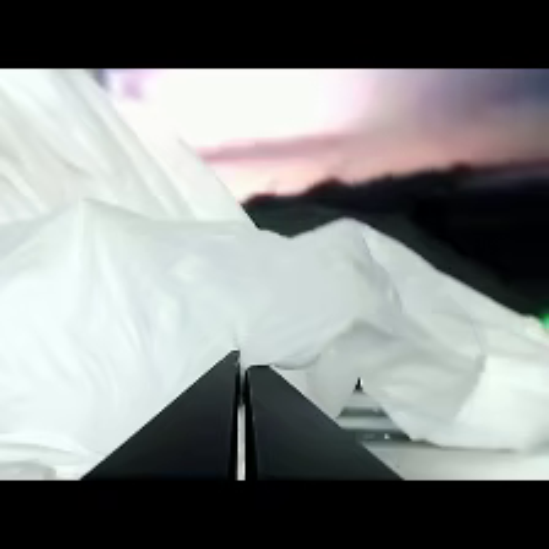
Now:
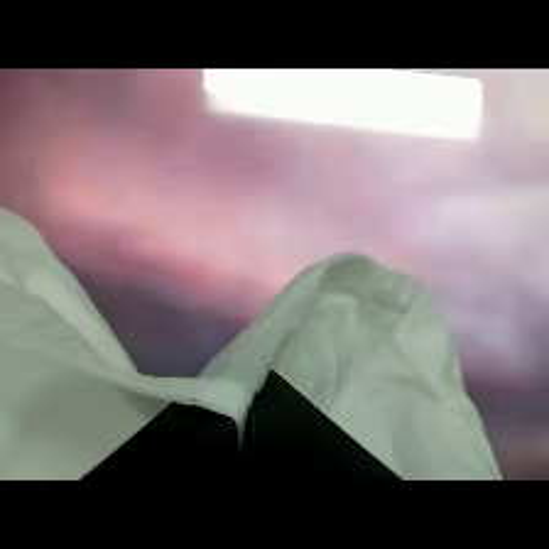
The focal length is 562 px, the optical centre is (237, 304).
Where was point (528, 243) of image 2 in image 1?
out of view
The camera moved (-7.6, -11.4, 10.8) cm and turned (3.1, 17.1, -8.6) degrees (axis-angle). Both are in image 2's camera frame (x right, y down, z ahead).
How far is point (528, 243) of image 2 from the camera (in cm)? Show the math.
Same point in image 1: out of view, so can't triangulate
Estimated depth: about 34.6 cm
